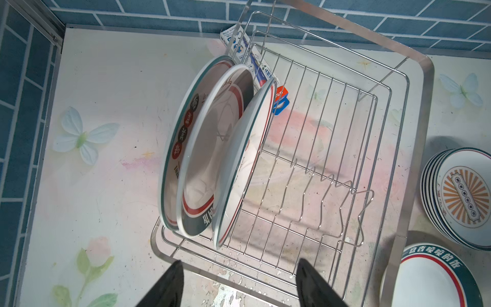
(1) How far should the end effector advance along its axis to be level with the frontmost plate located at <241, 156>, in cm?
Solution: 6.4cm forward.
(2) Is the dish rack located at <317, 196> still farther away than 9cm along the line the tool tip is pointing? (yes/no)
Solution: Yes.
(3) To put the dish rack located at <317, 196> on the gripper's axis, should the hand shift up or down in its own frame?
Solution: It's down.
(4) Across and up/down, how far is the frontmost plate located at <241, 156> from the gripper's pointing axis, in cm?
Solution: Shift 0.3cm to the right and 3.4cm up.
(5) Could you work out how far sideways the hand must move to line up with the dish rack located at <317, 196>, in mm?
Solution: Should be 160mm to the right.
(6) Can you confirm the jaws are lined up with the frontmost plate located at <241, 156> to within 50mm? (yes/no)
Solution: Yes.
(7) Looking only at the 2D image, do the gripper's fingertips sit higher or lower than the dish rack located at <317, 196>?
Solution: The gripper's fingertips are lower in the 2D image.
